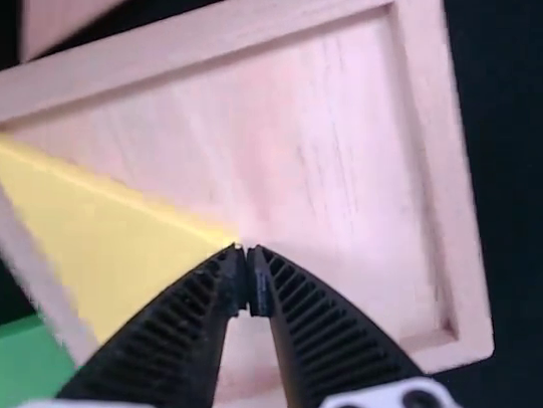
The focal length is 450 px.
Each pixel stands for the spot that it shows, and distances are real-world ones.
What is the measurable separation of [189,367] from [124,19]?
0.080 metres

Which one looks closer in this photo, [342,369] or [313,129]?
[342,369]

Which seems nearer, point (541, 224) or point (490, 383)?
point (541, 224)

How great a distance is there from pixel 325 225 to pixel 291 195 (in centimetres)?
1.4

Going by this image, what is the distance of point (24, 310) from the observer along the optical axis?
0.447ft

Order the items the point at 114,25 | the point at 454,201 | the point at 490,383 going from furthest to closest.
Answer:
the point at 490,383, the point at 454,201, the point at 114,25

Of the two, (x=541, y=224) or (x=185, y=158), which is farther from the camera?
(x=541, y=224)

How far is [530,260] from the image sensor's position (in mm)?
147

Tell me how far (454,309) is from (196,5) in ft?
0.384

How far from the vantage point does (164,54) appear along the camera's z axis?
0.106 m

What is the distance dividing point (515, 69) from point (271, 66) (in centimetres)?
6.7

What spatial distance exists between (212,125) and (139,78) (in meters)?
0.020

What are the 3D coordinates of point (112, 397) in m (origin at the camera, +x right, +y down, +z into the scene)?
(-0.028, 0.034, 0.081)

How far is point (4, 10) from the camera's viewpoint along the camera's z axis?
0.346 ft

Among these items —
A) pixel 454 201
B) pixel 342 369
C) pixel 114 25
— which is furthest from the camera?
pixel 454 201

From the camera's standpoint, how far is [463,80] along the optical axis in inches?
4.83

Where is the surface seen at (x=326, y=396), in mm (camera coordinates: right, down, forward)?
(10, 34, 80)

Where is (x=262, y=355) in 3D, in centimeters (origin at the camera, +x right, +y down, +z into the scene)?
(-0.3, 4.9, 14.9)

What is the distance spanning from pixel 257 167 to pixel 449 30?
6.1 centimetres

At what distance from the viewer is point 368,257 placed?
0.138 metres

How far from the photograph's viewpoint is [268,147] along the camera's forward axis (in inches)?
4.74

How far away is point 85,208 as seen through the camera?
119mm

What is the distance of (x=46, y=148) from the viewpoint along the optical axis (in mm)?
114
